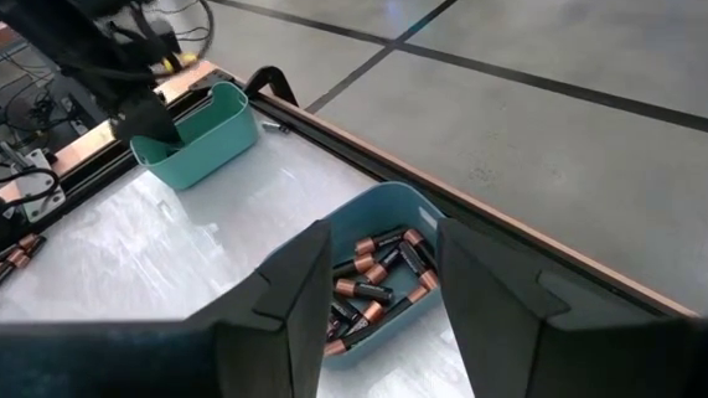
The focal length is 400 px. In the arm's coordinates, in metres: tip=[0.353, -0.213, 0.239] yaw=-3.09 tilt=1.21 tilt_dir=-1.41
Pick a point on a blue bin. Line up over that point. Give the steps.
Blue bin: at (381, 277)
Where the gripper would land: below the picture
Error right in the picture ≈ -0.039 m
Error up in the picture ≈ 0.129 m
Picture right, in the arm's axes = (cos(yaw), sin(yaw)) = (cos(-3.09), sin(-3.09)) = (-0.999, -0.052)
Picture up, in the arm's axes = (-sin(yaw), cos(yaw)) = (0.052, -0.999)
Move = error right × picture right + error up × picture up = -0.039 × (-0.999, -0.052) + 0.129 × (0.052, -0.999) = (0.046, -0.127) m
New position = tip + move = (0.353, -0.213) + (0.046, -0.127) = (0.399, -0.340) m
Distance to move = √(0.046² + (-0.127)²) = 0.135 m
Lined up before the move (within 0.02 m)? 0.135 ≥ 0.02, so no
